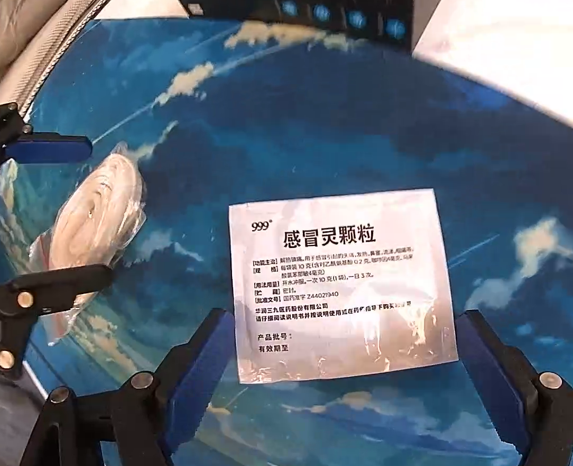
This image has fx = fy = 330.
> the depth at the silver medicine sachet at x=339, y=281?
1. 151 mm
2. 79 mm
1
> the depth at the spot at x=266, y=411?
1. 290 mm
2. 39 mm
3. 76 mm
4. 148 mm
4
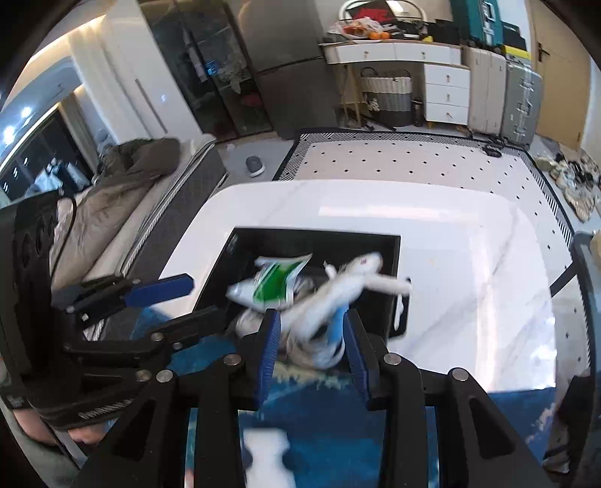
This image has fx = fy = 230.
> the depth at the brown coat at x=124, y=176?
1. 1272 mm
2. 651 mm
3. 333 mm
2
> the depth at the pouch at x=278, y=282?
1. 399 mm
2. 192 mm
2
